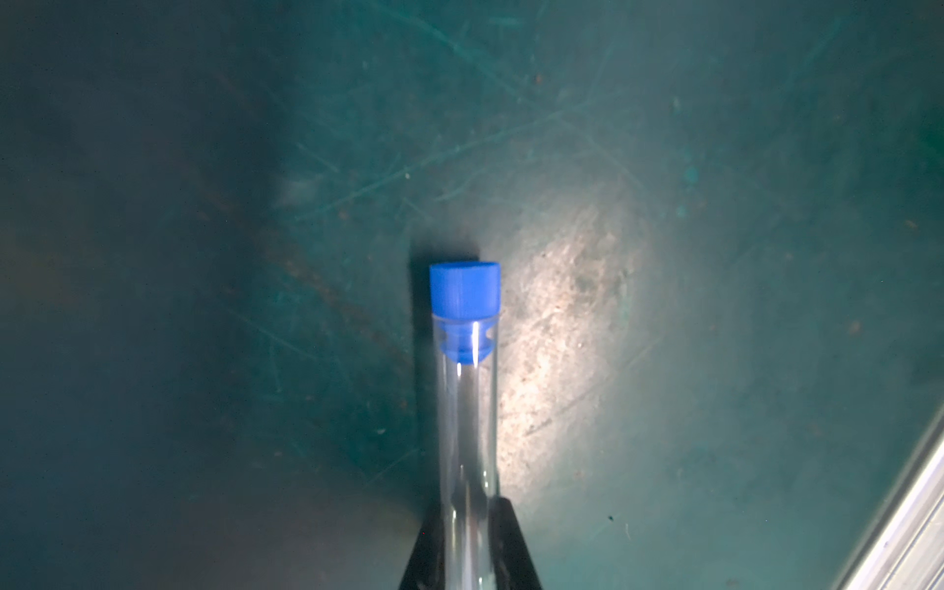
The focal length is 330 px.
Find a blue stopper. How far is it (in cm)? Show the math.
Pixel: (463, 283)
Endpoints: (431, 292), (500, 290)
Size in the image = √((500 − 431)² + (292 − 290)²) = 69 px
True size ≈ 1.6 cm
Distance = focal length × true size / size in the image = 330 × 1.6 / 69 = 7.7 cm
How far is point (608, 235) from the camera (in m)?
0.083
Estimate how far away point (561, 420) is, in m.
0.095
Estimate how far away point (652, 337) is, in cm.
9.2
